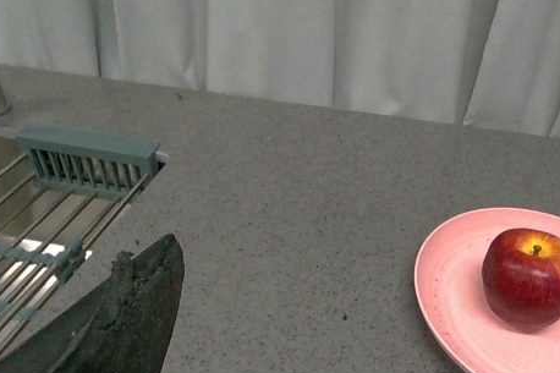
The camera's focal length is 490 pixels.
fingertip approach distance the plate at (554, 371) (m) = 0.175
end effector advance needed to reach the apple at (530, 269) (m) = 0.214
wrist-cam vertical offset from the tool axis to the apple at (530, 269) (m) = 0.202 down
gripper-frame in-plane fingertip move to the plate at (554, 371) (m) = 0.167 to the right; 0.277 down
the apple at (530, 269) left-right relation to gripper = right
